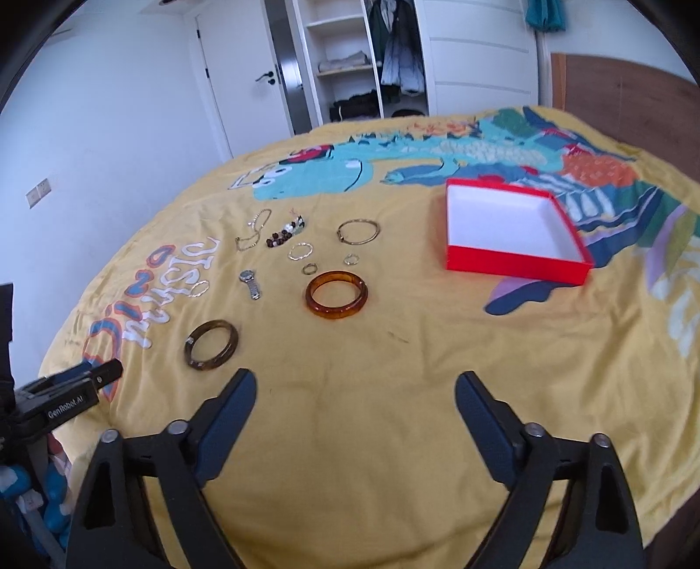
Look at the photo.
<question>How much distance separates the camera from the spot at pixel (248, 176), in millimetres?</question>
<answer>About 780 millimetres.</answer>
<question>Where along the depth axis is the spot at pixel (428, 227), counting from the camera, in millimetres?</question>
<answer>About 395 millimetres from the camera.</answer>
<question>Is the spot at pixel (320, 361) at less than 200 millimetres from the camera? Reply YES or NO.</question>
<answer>NO</answer>
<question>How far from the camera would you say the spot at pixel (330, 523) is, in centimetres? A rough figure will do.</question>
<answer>The camera is 15 centimetres from the spot at pixel (330, 523).</answer>
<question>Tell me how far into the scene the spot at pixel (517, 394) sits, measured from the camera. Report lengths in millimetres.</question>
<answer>It's roughly 199 millimetres from the lens.</answer>
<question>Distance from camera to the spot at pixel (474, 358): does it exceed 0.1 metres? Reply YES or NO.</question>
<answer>YES</answer>
